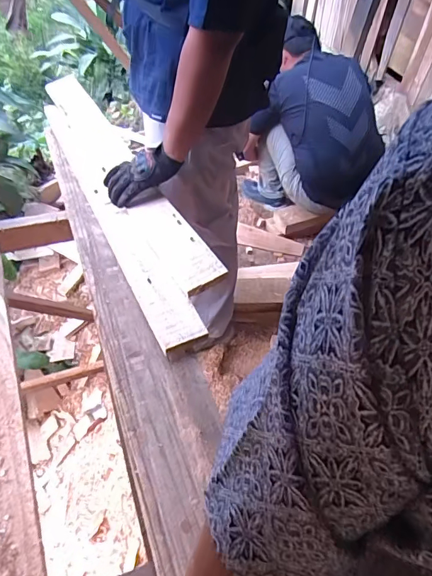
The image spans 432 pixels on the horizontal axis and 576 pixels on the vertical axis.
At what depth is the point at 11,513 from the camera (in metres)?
0.58

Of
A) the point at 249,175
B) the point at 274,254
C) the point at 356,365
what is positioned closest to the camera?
the point at 356,365

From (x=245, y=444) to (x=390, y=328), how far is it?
12.0 cm

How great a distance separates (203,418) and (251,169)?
1.85 meters

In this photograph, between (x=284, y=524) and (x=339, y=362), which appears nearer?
(x=339, y=362)

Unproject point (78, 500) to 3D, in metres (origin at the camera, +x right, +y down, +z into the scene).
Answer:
(-0.446, 0.686, 1.376)

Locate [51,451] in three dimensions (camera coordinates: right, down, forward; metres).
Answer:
(-0.597, 0.595, 1.547)

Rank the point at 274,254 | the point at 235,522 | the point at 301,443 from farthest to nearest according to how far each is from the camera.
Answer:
the point at 274,254 → the point at 235,522 → the point at 301,443

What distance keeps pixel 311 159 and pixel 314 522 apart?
1.76m

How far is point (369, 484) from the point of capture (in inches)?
7.61

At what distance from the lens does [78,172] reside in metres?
1.12

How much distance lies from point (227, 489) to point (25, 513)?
1.528 feet

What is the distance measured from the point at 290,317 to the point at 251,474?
0.09 metres

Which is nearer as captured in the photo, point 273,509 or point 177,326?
point 273,509

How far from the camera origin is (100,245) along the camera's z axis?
931 mm

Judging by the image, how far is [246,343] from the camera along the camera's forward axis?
1.56 metres

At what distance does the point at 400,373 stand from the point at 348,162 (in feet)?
5.98

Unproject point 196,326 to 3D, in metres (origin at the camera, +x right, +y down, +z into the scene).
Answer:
(-0.035, 0.069, 0.767)

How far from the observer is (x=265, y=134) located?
1.89 metres

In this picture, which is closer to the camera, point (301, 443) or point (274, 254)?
point (301, 443)

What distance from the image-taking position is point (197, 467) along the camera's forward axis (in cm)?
63.9

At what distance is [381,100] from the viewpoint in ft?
8.09

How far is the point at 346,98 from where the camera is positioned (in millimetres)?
1682
